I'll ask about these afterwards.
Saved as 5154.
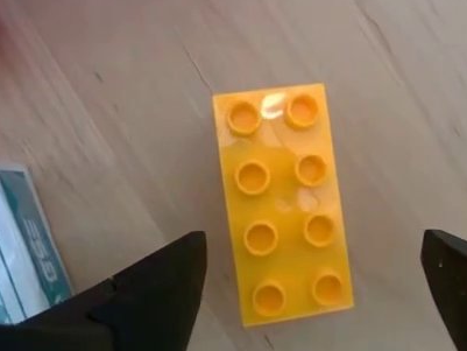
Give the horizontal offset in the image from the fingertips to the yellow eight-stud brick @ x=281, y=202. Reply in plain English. Estimate: 0.9 centimetres left.
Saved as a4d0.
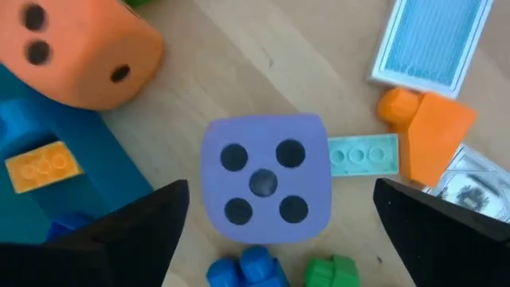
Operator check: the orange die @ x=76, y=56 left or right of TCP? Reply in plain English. Left!
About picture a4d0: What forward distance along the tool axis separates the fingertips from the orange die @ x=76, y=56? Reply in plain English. Roughly 7.4 centimetres.
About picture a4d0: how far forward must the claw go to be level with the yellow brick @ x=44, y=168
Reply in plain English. 10.9 centimetres in the pointing direction.
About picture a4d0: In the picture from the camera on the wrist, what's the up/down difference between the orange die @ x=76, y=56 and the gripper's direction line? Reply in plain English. 5.2 centimetres up relative to the gripper axis.
